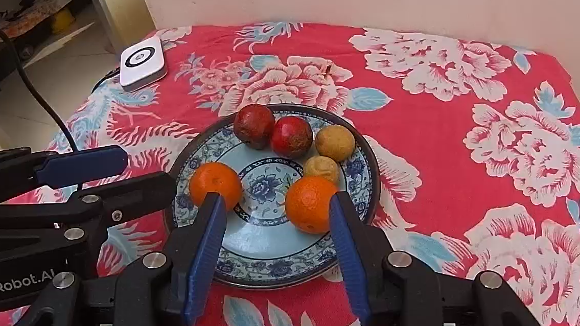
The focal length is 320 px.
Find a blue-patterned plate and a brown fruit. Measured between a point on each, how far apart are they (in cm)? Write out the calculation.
Blue-patterned plate: pixel (265, 252), depth ≈ 18.0 cm
Brown fruit: pixel (333, 141), depth ≈ 20.6 cm
Gap in the image plane ≈ 8.0 cm
Depth gap = 20.6 − 18.0 = 2.6 cm
Distance = √(gap in the image plane² + depth gap²) = √(8.0² + 2.6²) = 8.4 cm
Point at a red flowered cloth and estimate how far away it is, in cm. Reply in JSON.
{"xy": [478, 134], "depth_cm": 21.7}
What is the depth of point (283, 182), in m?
0.217
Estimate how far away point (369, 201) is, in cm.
18.4
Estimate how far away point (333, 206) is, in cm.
11.2
